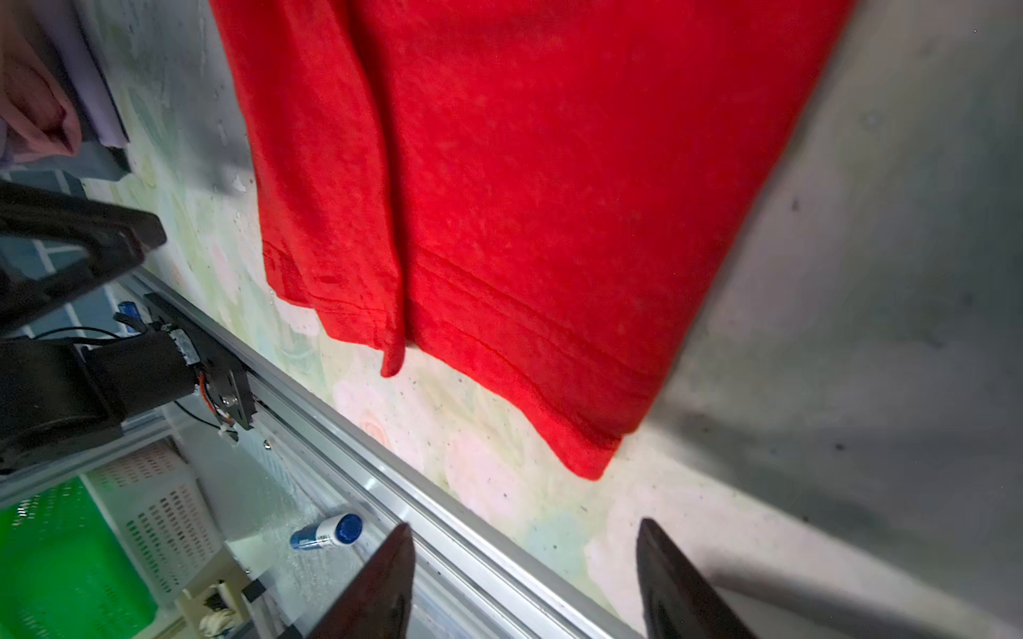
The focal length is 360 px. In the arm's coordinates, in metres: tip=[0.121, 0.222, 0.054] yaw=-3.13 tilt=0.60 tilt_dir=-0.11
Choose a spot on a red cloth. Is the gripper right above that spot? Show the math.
Red cloth: pixel (513, 163)
Going straight down, the gripper lands at: (573, 457)
Gap right in the image ≈ -0.027 m
Gap up in the image ≈ 0.085 m
Image right, in the arm's axes = (cos(yaw), sin(yaw)) = (cos(-3.13), sin(-3.13)) = (-1.000, -0.012)
Image up, in the arm's axes = (-sin(yaw), cos(yaw)) = (0.012, -1.000)
Move = gap right × image right + gap up × image up = -0.027 × (-1.000, -0.012) + 0.085 × (0.012, -1.000) = (0.028, -0.085) m
Goal = tip + move = (0.121, 0.222) + (0.028, -0.085) = (0.149, 0.137) m
Distance to move = √(0.028² + (-0.085)²) = 0.089 m
Lined up (within 0.02 m)? 0.089 ≥ 0.02, so no
